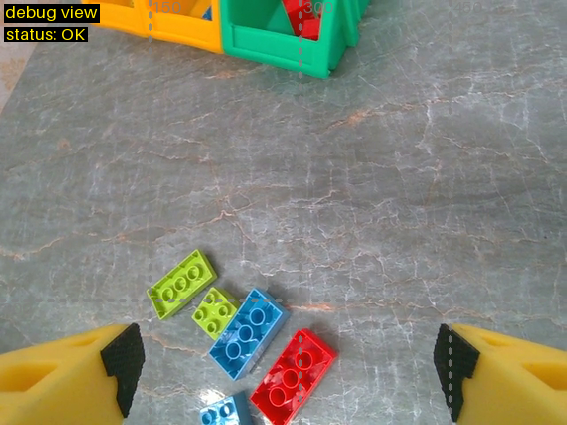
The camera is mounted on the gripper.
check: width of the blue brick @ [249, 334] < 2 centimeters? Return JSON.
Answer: {"answer": false}
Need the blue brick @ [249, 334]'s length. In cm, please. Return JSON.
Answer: {"answer_cm": 6.7}
